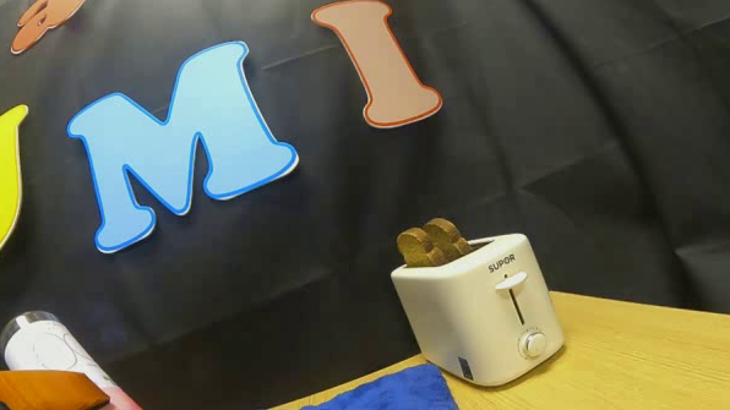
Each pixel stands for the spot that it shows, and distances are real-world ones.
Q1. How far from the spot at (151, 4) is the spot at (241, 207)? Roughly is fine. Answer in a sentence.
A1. They're about 59 cm apart.

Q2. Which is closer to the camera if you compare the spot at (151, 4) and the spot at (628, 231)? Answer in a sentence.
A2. Pretty sure it's the spot at (628, 231).

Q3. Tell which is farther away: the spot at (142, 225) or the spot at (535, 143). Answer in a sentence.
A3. The spot at (535, 143) is more distant.

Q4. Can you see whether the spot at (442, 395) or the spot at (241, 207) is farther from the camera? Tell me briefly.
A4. Probably the spot at (241, 207).

